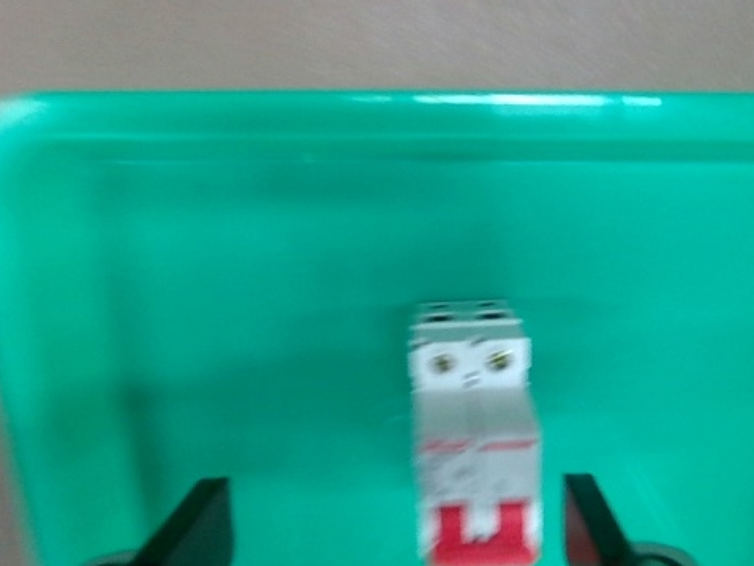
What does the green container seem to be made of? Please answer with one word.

Plastic

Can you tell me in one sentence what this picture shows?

A white and grey circuit breaker with a red switch lies in a green bin, with the dark tips of a gripper on either side of it.

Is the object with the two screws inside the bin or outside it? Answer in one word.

Inside

How do I reposition the tool tip sideways and up or down so it's aimed at the breaker at pixel column 473, row 432?

0.8in right; 0.4in up

